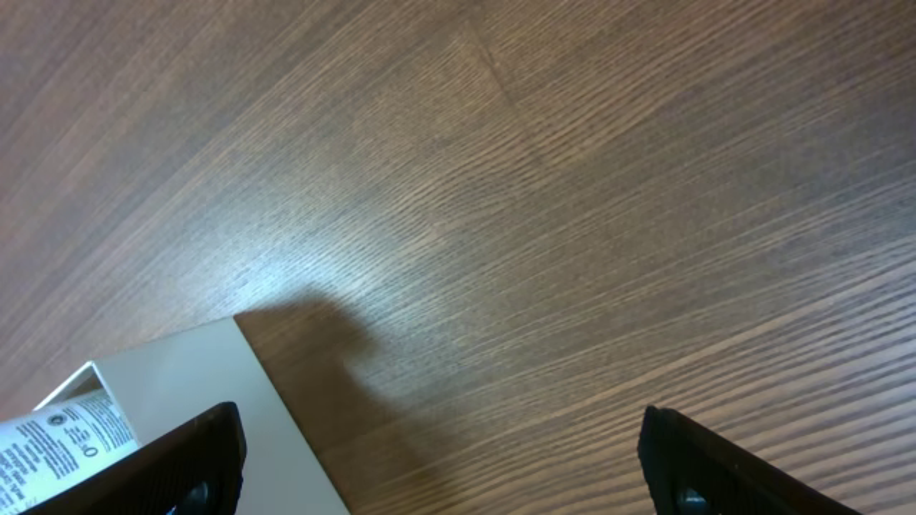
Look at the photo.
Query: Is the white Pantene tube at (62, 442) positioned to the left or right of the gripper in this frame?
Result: Left.
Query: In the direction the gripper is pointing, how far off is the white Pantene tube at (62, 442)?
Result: 10.5 centimetres.
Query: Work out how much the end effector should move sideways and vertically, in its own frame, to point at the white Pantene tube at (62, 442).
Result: Left 20.5 centimetres, down 11.7 centimetres.
